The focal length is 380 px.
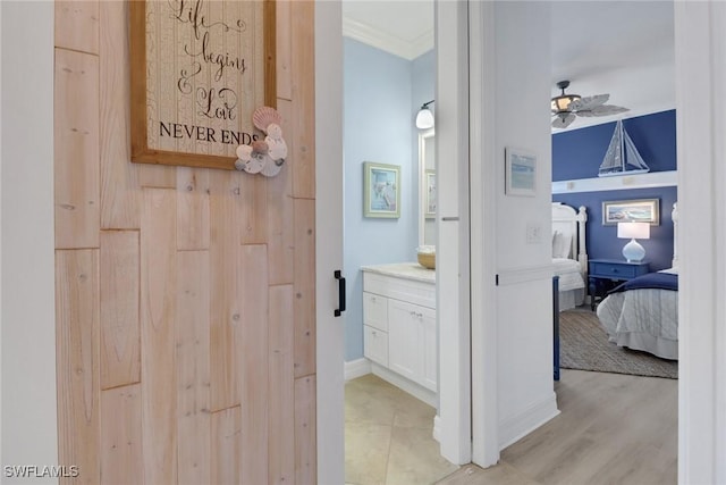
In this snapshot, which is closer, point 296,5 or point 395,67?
point 296,5

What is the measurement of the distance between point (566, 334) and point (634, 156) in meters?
3.19

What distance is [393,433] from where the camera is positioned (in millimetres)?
2275

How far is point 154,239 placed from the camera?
94 cm

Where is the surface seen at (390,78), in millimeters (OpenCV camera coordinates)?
(246, -1445, 3338)

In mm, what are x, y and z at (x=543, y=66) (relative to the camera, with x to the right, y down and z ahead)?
(1174, -1141, 2449)

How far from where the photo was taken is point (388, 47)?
3268 mm

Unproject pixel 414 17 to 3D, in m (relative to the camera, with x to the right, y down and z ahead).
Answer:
(0.41, -1.77, 2.97)

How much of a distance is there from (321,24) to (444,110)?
0.96 m

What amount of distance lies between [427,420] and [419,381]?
0.28 metres

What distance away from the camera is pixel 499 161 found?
2102mm

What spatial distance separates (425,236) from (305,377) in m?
2.43

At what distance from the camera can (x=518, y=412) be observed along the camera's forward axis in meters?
2.25

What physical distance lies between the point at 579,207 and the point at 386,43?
4948 millimetres

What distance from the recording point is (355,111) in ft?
10.2

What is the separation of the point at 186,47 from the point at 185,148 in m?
0.26

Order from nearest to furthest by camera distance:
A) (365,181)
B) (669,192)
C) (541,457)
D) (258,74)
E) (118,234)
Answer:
(118,234), (258,74), (541,457), (365,181), (669,192)

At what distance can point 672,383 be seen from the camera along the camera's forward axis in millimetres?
2951

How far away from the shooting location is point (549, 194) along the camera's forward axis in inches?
97.0

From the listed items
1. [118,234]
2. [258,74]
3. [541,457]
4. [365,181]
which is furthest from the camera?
[365,181]

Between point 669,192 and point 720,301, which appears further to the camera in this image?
point 669,192

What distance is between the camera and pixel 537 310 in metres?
2.37

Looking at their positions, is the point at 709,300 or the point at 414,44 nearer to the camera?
the point at 709,300
